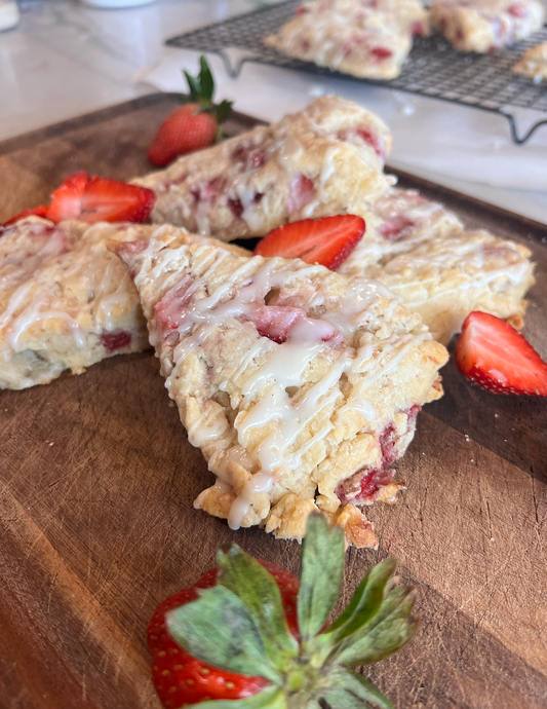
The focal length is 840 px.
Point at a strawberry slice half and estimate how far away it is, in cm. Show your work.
Pixel: (315, 239)
Endpoints: (255, 249), (363, 233)
Span in pixels = sqrt((363 - 255)^2 + (249 - 233)^2) = 109 px
True span ≈ 3.7 cm
Distance = focal length * true span / span in pixels = 840 * 3.7 / 109 = 28.5 cm
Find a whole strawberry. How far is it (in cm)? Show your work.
Pixel: (190, 120)
Endpoints: (160, 165), (213, 80)
Span in pixels = sqrt((213 - 160)^2 + (165 - 80)^2) = 100 px
True span ≈ 4.6 cm
Distance = focal length * true span / span in pixels = 840 * 4.6 / 100 = 38.6 cm
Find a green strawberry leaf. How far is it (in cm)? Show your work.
Pixel: (319, 574)
Endpoints: (309, 638), (324, 518)
Span in pixels = sqrt((324 - 309)^2 + (638 - 518)^2) = 121 px
True span ≈ 2.7 cm
Distance = focal length * true span / span in pixels = 840 * 2.7 / 121 = 18.7 cm
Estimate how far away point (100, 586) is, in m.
0.221
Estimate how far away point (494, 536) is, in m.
0.231
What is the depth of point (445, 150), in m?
0.414
